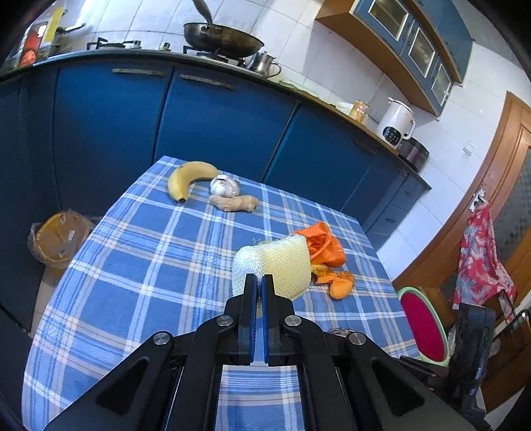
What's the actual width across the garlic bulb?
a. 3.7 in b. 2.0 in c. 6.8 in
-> b. 2.0 in
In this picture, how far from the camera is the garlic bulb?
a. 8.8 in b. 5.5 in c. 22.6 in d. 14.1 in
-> d. 14.1 in
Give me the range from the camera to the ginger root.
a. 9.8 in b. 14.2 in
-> b. 14.2 in
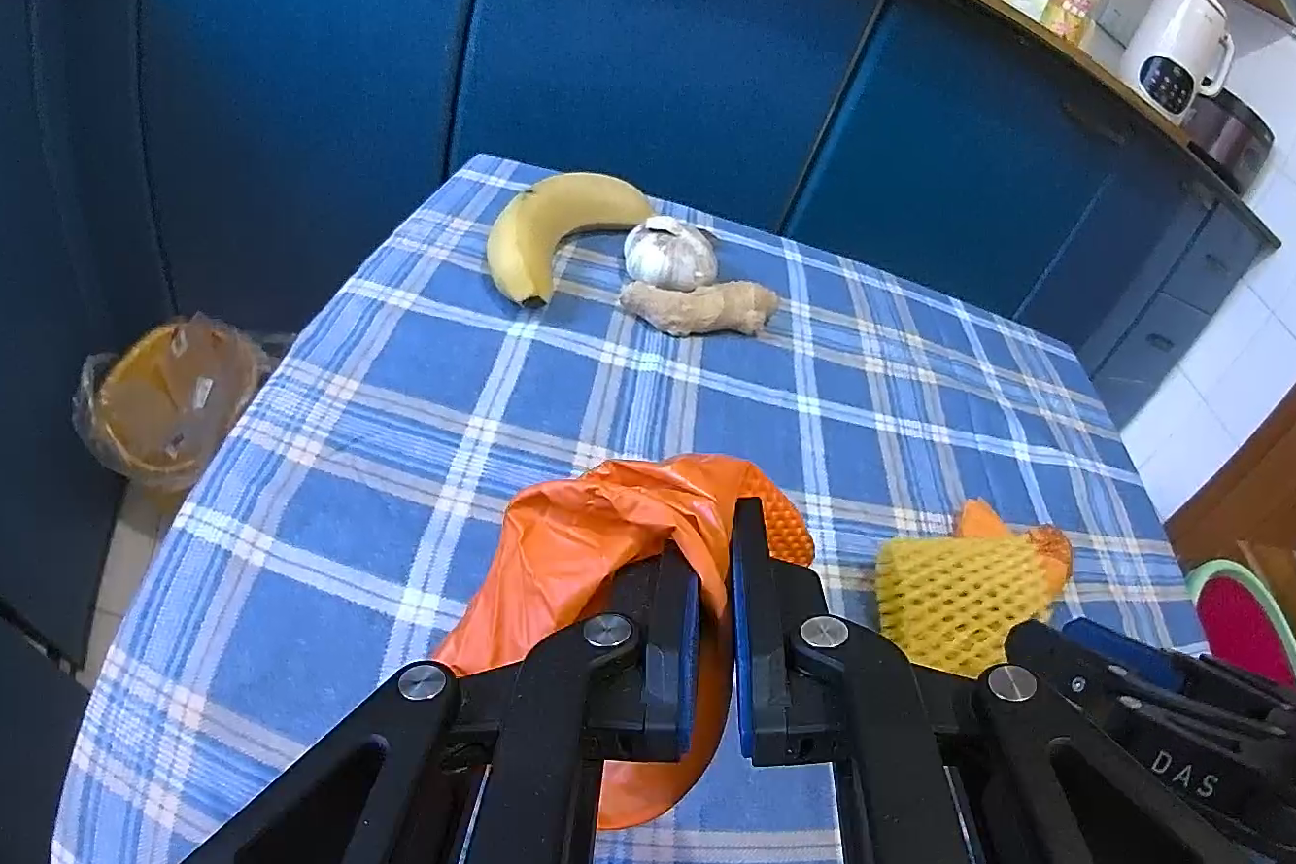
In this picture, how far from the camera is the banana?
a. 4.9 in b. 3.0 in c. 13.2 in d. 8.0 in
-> c. 13.2 in
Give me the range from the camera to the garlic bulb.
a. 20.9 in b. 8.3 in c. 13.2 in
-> c. 13.2 in
